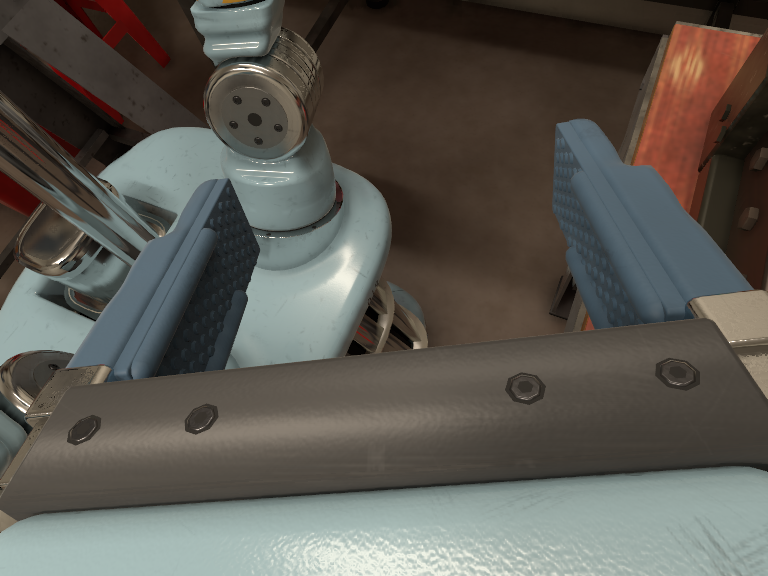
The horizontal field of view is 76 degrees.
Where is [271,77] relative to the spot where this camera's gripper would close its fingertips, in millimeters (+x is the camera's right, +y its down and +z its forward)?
(-114, -179, 335)

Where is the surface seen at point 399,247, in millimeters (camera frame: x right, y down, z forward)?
(37, -97, 1176)

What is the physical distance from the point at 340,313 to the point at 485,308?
53.8 centimetres

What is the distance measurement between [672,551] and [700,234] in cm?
6.5

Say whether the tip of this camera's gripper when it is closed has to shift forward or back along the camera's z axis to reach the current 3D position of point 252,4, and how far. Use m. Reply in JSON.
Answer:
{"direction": "forward", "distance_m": 0.307}

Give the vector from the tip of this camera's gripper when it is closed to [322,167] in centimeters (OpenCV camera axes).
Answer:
(-7.9, -12.0, 45.6)

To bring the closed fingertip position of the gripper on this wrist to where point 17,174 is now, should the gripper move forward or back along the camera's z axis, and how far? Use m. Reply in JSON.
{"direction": "forward", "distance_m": 0.258}

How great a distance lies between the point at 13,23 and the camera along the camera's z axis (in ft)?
2.231

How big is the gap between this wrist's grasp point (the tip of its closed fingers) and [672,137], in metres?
0.339

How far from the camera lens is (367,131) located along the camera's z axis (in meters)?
1.331

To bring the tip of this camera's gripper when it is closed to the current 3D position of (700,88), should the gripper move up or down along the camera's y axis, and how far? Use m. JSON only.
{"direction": "up", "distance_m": 0.134}

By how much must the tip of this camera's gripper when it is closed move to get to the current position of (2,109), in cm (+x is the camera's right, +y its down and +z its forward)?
(-29.2, -10.6, 22.2)

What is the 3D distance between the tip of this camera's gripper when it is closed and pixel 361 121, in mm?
1273

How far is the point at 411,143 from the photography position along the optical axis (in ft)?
4.251

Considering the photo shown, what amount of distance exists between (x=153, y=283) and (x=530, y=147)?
125.9 cm

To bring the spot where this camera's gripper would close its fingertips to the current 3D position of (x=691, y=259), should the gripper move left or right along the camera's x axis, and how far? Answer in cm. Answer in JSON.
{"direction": "right", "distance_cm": 5.1}

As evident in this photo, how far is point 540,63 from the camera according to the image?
135.0cm

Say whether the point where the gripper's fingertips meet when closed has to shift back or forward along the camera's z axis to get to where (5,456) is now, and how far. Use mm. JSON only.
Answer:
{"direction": "forward", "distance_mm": 182}

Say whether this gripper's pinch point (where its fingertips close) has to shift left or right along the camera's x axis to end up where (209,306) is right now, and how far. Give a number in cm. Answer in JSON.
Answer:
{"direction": "left", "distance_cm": 4.7}

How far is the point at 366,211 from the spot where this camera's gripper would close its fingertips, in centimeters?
53.7
